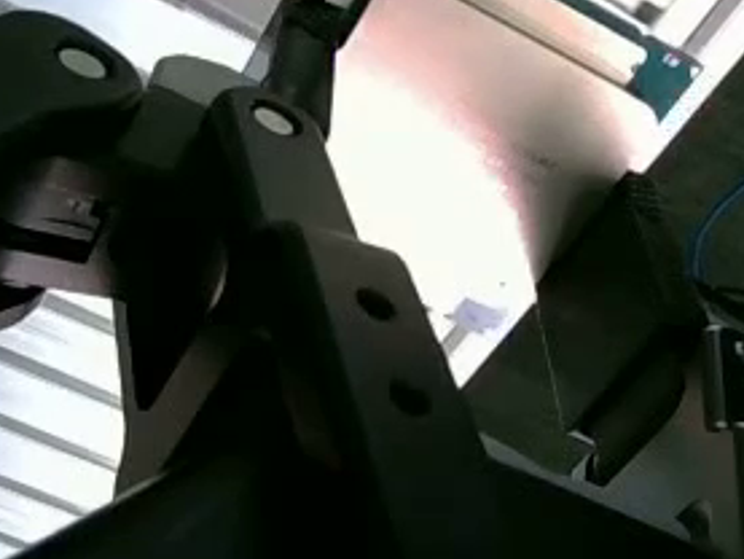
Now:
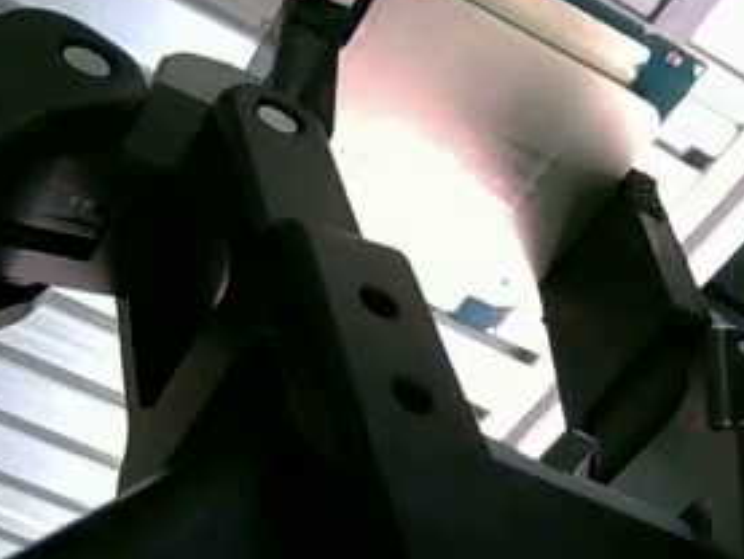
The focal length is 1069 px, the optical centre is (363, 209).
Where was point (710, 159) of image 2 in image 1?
hidden
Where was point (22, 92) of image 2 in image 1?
on the gripper
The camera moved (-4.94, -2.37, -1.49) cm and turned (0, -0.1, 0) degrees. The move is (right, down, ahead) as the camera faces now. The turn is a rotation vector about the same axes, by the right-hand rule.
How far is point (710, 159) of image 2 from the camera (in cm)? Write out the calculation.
In image 1: hidden, so can't triangulate
Depth by eye ≈ 41.8 cm
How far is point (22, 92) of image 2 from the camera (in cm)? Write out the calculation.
In image 1: it moves with the camera, so can't triangulate
Depth by eye ≈ 10.1 cm
